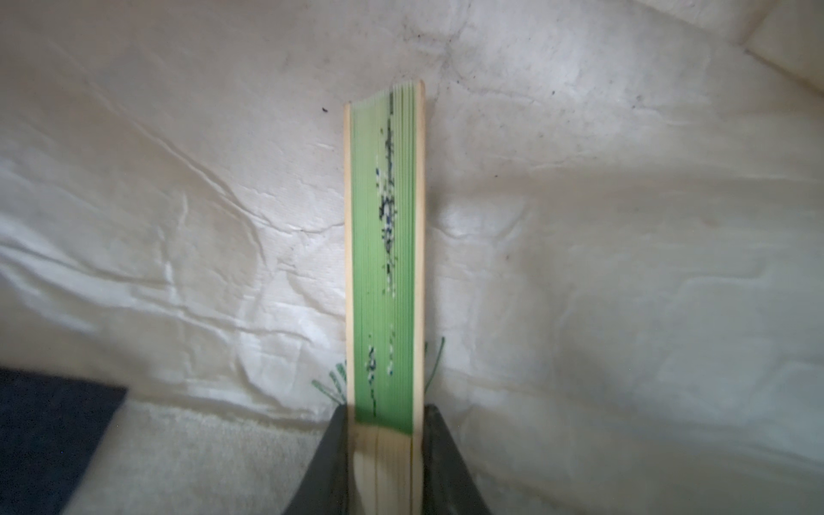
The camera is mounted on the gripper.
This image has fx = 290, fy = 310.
In the wrist-mounted camera's picture, how far above or below the tool's aim does the closed green folding fan at (384, 249) appear (inches)? Count up as positive.
1.9
how much to nudge the hand left or right for the closed green folding fan at (384, 249)
[inches] Count right as positive.
-0.2
how far in front of the tool tip is the closed green folding fan at (384, 249), along the approach
[inches]
0.8
